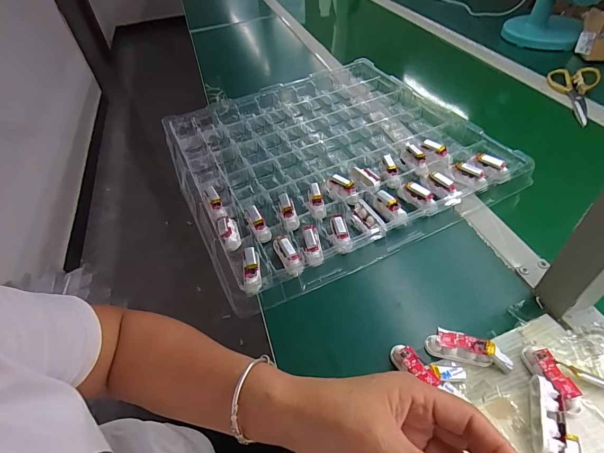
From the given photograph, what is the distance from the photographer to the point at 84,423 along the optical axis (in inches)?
9.84

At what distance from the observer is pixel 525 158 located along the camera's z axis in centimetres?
49.7

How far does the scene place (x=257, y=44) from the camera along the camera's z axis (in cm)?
141.8

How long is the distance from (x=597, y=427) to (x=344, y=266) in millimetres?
272

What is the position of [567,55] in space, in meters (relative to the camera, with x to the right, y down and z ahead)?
(0.615, -0.398, 0.800)

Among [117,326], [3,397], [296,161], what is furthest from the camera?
[296,161]

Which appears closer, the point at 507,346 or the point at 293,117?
the point at 507,346

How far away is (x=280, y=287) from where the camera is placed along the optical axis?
40.5 centimetres

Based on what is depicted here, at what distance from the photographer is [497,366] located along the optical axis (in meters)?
0.338

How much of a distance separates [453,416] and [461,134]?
510 mm

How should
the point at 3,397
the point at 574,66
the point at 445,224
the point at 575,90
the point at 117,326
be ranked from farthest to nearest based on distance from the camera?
the point at 574,66 > the point at 575,90 > the point at 445,224 > the point at 117,326 > the point at 3,397

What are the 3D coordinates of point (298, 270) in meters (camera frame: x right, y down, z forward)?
(-0.004, 0.052, 0.412)

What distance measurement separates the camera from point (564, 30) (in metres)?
0.826

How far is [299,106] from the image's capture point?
0.700 metres

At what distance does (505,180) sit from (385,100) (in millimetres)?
288

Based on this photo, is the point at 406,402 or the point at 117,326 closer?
the point at 406,402

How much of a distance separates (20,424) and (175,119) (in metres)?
0.583

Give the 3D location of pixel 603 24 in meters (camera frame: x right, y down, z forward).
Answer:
(0.609, -0.408, 0.697)

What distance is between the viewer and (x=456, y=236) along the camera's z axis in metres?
0.457

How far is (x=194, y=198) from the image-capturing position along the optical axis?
0.513 m

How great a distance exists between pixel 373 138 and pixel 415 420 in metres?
0.488

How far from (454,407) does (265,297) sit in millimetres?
236

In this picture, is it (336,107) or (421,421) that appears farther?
(336,107)
